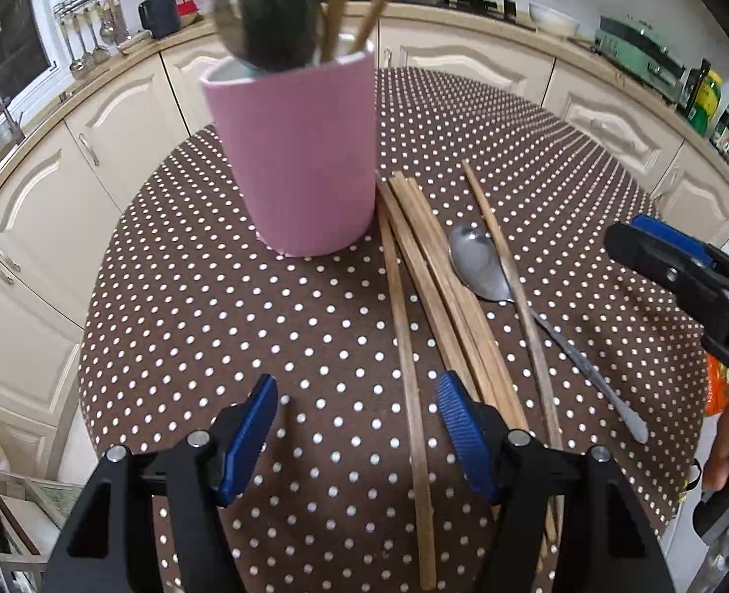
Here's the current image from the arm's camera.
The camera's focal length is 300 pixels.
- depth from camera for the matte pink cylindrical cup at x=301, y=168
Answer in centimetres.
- About 12.2 cm from the camera.
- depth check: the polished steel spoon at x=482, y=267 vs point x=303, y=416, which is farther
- The polished steel spoon at x=482, y=267 is deeper.
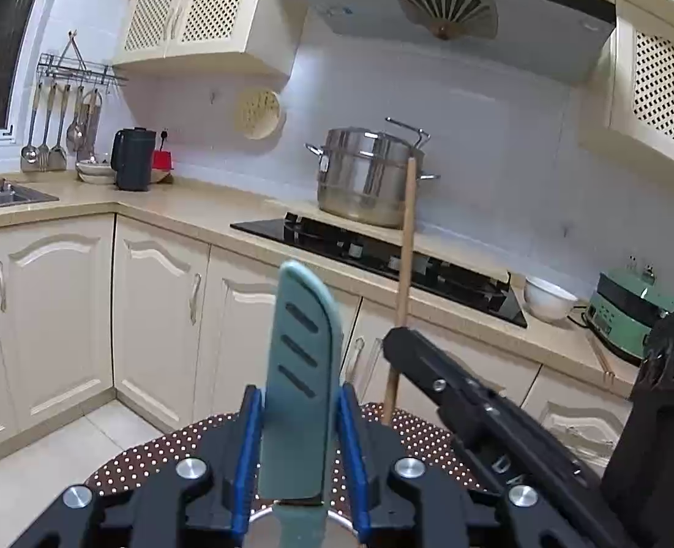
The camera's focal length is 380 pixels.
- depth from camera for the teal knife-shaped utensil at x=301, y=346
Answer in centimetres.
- About 11.8 cm from the camera.
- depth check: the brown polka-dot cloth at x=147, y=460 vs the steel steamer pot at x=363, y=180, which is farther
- The steel steamer pot is deeper.
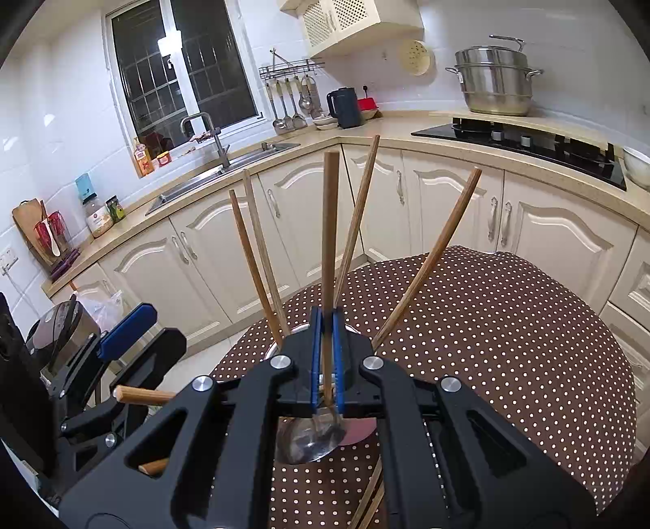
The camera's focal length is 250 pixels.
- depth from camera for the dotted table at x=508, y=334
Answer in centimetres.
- About 22.6 cm from the camera.
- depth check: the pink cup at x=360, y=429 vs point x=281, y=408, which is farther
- The pink cup at x=360, y=429 is deeper.
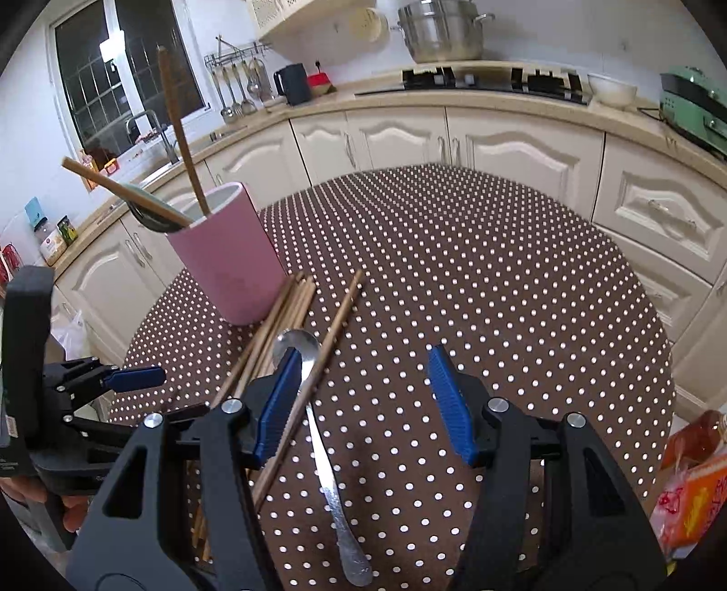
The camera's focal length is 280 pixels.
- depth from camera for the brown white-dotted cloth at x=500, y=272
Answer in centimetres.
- About 21.9 cm from the camera.
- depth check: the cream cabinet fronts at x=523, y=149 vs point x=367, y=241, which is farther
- The cream cabinet fronts at x=523, y=149 is deeper.
